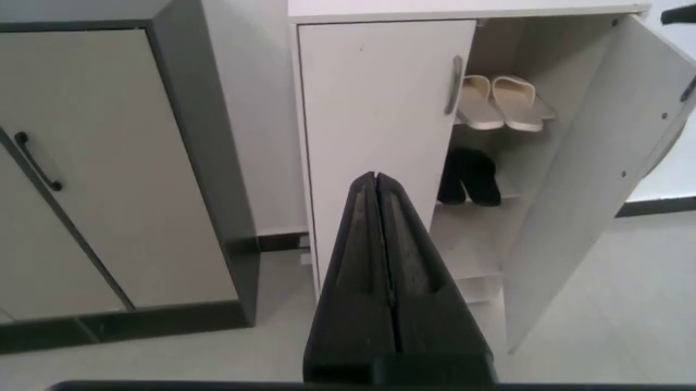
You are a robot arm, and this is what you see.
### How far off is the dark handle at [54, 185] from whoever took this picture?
593 mm

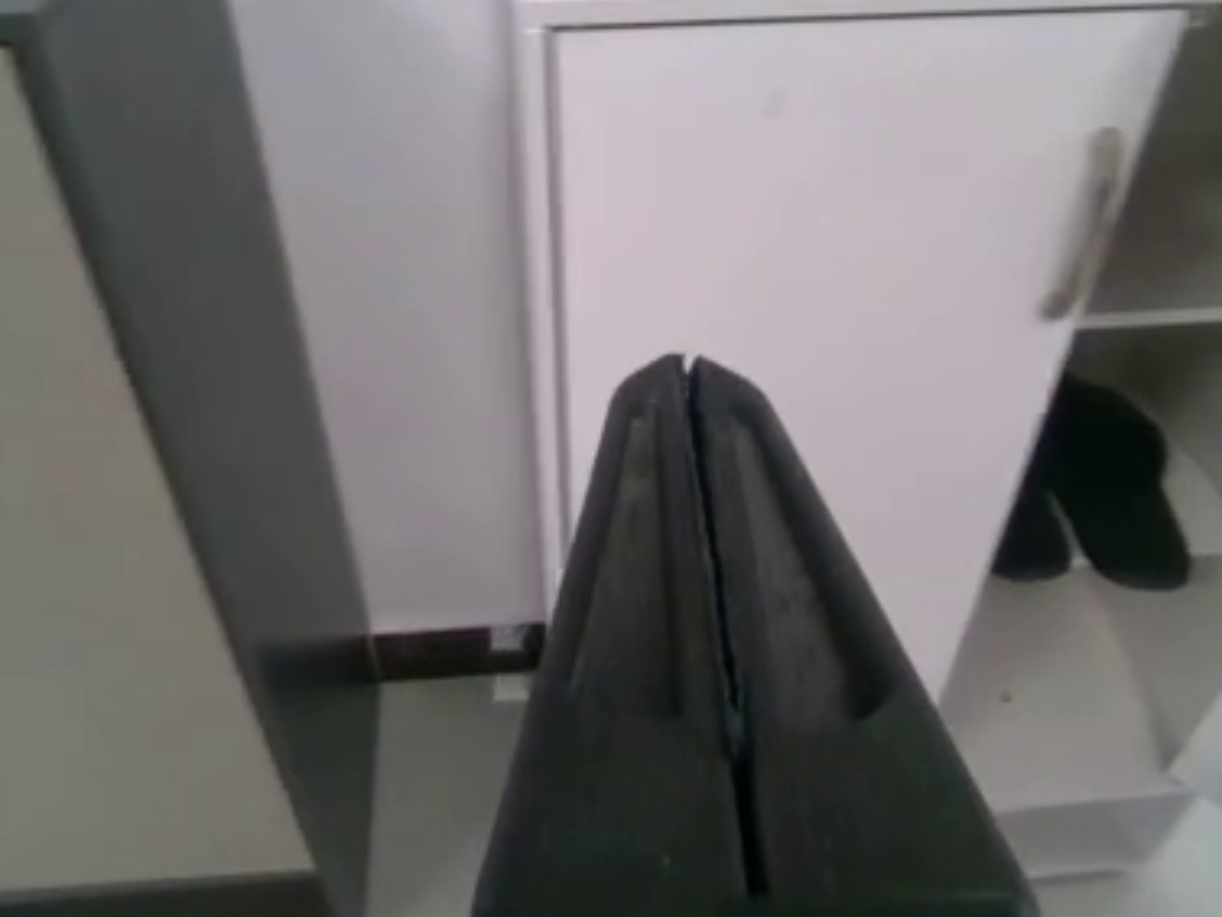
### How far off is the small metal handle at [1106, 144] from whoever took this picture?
466 mm

